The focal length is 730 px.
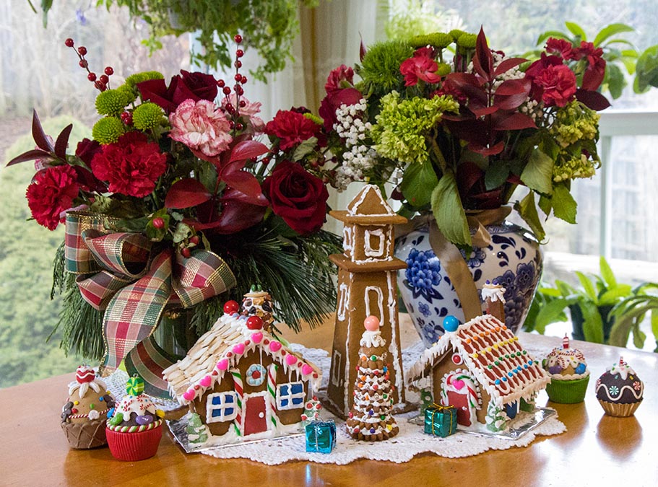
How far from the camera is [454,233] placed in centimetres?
100

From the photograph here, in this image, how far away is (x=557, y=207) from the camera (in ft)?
3.47

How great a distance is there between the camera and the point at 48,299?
6.24 ft

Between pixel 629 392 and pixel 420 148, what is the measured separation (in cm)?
42

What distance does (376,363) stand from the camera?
0.87m

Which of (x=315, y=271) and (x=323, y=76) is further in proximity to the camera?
(x=323, y=76)

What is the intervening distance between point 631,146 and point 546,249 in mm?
433

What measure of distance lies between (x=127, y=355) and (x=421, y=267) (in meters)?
0.42

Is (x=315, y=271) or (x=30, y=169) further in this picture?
(x=30, y=169)

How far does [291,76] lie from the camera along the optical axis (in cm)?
203

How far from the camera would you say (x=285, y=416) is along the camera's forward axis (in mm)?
887

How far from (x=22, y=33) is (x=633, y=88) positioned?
5.53 feet

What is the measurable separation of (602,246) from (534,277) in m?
1.39

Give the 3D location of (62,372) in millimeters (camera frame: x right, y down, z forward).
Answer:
(-709, 344, 1947)

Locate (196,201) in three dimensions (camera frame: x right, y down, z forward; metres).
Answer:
(-0.17, -0.05, 0.93)

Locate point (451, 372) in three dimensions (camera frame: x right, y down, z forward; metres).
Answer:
(0.15, 0.16, 0.90)

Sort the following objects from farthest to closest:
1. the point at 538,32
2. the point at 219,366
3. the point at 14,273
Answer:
the point at 538,32
the point at 14,273
the point at 219,366

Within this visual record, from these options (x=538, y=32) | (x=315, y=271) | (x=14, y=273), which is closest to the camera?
(x=315, y=271)

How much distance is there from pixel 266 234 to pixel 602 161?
159 cm

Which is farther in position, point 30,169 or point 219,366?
point 30,169

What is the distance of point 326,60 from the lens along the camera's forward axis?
2127mm

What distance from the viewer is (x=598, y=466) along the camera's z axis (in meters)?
0.83

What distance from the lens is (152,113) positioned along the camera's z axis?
0.92 meters
